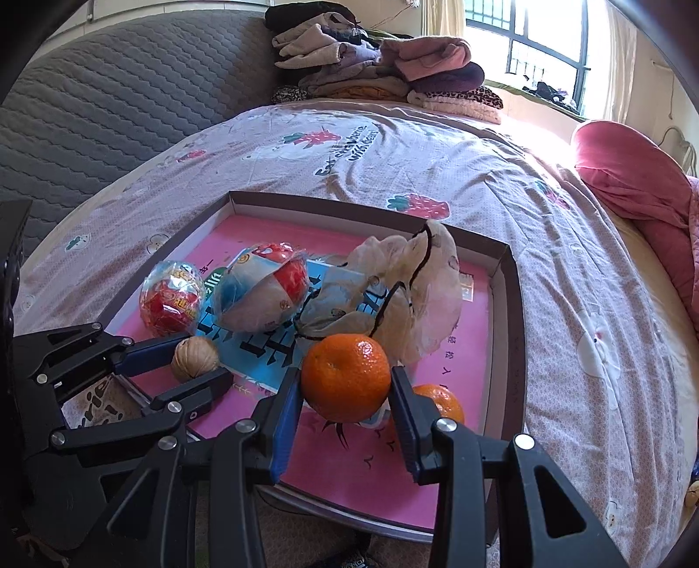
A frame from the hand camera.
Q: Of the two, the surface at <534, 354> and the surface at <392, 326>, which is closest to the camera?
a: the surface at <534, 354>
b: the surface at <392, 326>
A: b
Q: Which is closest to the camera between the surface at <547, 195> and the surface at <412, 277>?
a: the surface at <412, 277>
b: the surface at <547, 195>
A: a
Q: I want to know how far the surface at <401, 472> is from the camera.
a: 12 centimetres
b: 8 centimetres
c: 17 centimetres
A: a
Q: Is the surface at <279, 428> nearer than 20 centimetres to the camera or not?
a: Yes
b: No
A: a
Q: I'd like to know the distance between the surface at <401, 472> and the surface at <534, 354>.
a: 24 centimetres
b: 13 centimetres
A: b
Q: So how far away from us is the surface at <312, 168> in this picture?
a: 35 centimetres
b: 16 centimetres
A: a
